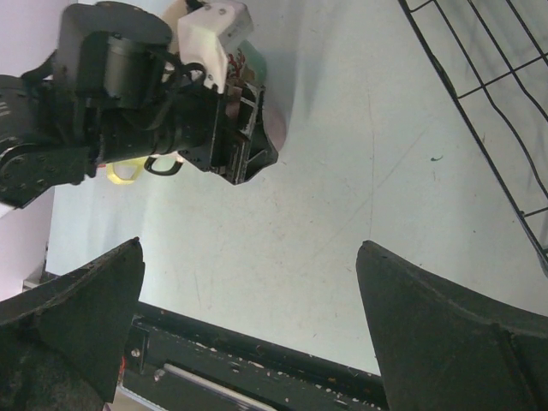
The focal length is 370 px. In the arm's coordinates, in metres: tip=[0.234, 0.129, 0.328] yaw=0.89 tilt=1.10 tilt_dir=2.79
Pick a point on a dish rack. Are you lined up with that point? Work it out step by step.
Dish rack: pixel (521, 51)
Where the gripper would land if lowered vertically: (402, 247)
Error right in the picture: about 0.123 m
Error up in the picture: about 0.196 m
Picture right, in the arm's axes = (cos(yaw), sin(yaw)) = (cos(0.89), sin(0.89)) = (0.629, 0.777)
Picture up, in the arm's axes = (-sin(yaw), cos(yaw)) = (-0.777, 0.629)
Move = error right * picture right + error up * picture up = 0.123 * (0.629, 0.777) + 0.196 * (-0.777, 0.629) = (-0.075, 0.219) m
Goal = tip + move = (0.234, 0.129) + (-0.075, 0.219) = (0.159, 0.348) m
Length of the move = sqrt((-0.075)^2 + 0.219^2) = 0.231 m
Lined up (within 0.02 m)? 0.231 >= 0.02, so no
